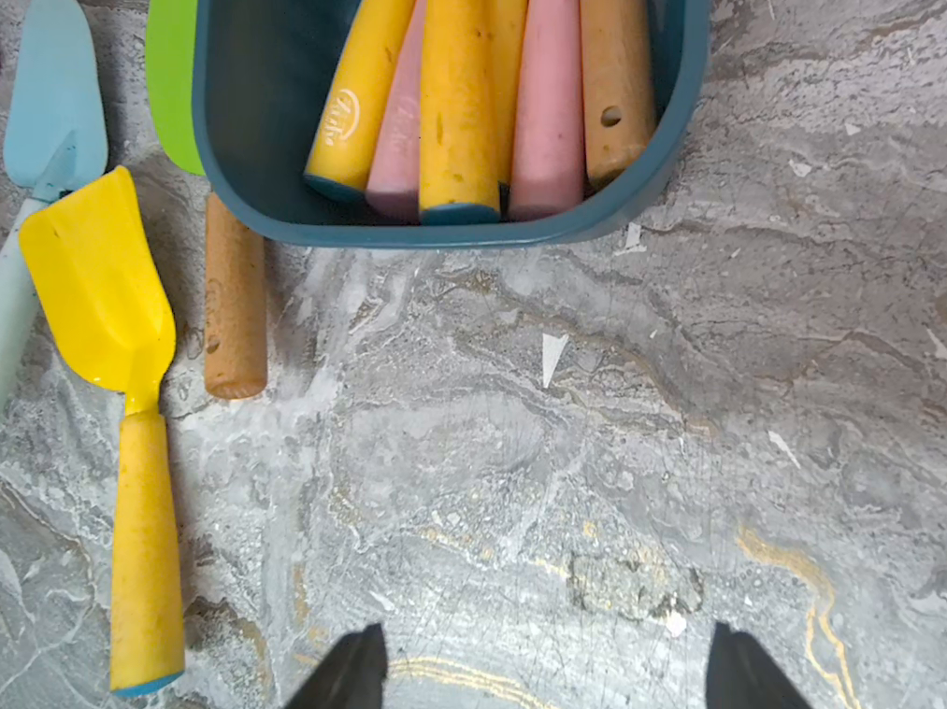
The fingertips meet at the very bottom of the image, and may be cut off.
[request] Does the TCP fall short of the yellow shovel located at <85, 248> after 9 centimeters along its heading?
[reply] yes
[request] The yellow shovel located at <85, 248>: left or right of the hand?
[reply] Left, as far as I can tell.
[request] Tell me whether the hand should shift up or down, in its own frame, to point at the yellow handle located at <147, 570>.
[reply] Shift down.
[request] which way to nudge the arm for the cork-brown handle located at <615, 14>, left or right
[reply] That's right.
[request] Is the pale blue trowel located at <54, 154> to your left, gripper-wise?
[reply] yes
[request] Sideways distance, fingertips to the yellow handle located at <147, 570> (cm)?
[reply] Estimate: 16.4 centimeters left.
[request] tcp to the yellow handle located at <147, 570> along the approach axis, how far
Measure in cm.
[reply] 11.8 centimeters more.
